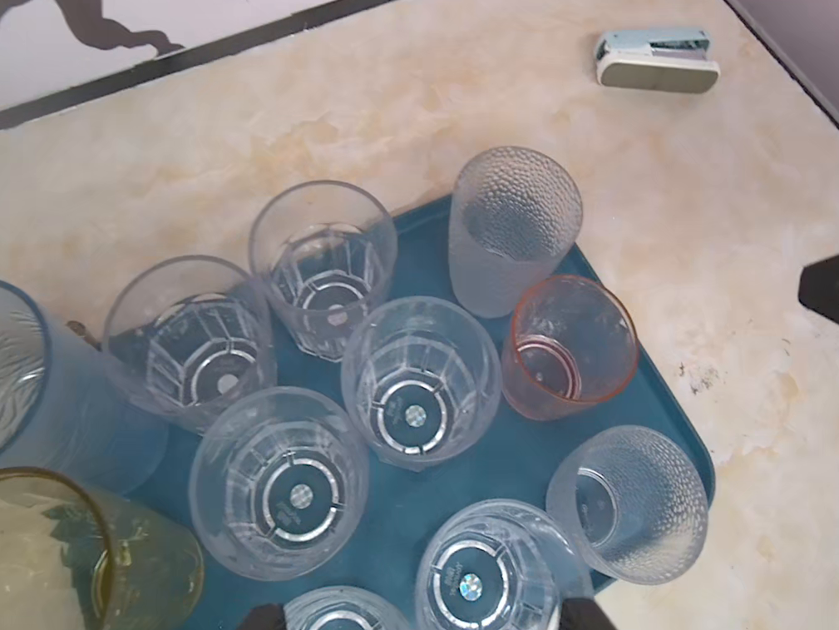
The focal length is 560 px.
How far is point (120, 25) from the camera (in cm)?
45.6
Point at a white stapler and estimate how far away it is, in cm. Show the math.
Location: (658, 61)
Endpoints: (593, 61), (713, 61)
Span in pixels = 713 - 593 = 120 px
Real span ≈ 10.5 cm
Depth = focal length × real span / span in pixels = 560 × 10.5 / 120 = 49.0 cm
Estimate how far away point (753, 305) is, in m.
0.430
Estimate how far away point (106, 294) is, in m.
0.389
